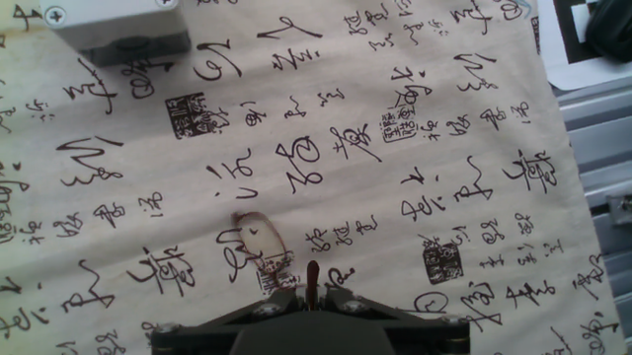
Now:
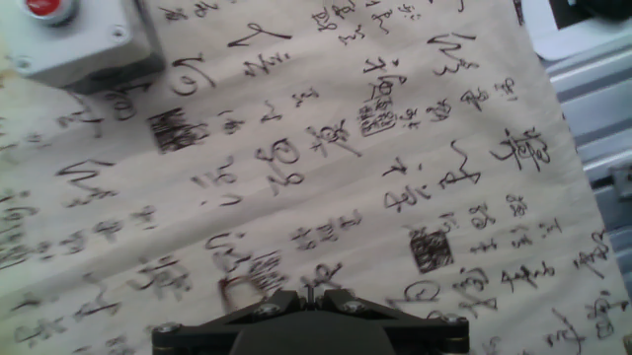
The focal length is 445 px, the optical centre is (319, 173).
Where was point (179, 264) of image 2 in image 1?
[185, 257]
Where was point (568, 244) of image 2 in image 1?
[568, 264]
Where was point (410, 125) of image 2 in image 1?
[430, 136]
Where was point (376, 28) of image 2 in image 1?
[406, 38]
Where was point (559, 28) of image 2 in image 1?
[570, 62]
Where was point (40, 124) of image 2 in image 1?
[45, 92]
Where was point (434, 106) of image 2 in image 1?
[454, 121]
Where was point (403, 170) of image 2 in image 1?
[421, 179]
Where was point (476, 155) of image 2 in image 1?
[490, 172]
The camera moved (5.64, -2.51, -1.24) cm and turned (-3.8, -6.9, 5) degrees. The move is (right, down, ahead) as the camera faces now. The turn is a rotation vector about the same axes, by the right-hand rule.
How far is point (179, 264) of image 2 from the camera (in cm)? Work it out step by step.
Match in image 1: (185, 257)
Lens distortion: small
Corrected for the turn = (185, 257) rotated by (3.8, 6.9, -5) degrees = (249, 234)
Parallax in x = 249 - 179 = 70 px
Pixels from centre = 249 - 319 = -70 px
Depth = (focal length * move right - pixels from centre * move ahead) / parallax = (445 * 5.64 - (-70) * (-1.24)) / 70 = (2509.8 - 86.8) / 70 = 2423 / 70 = 34.6 cm
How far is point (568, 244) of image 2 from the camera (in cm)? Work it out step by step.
Match in image 1: (568, 264)
Lens distortion: small
Corrected for the turn = (568, 264) rotated by (3.8, 6.9, -5) degrees = (647, 214)
Parallax in x = 647 - 568 = 79 px
Pixels from centre = 647 - 319 = 328 px
Depth = (focal length * move right - pixels from centre * move ahead) / parallax = (445 * 5.64 - 328 * (-1.24)) / 79 = (2509.8 - (-406.72)) / 79 = 2916.52 / 79 = 36.9 cm
